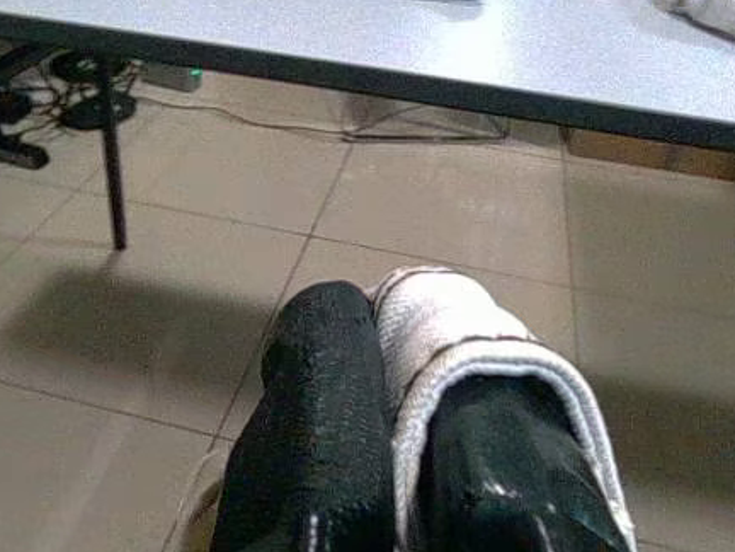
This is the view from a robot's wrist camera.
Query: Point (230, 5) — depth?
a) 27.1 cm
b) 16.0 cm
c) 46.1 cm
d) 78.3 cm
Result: c
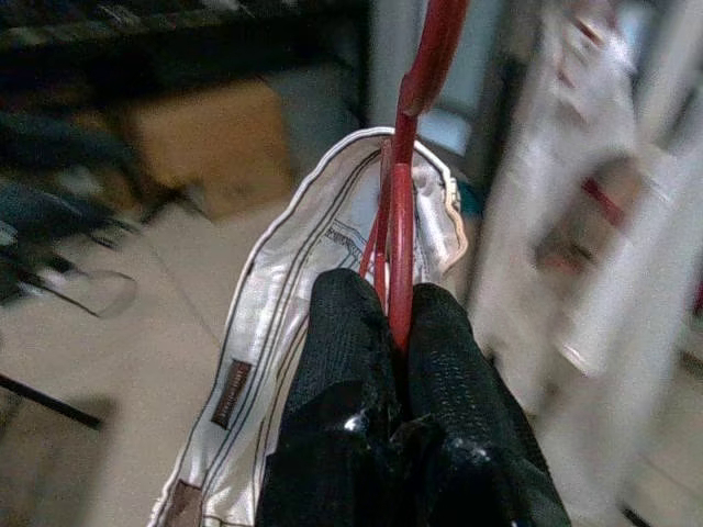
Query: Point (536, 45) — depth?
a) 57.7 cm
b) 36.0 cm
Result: a
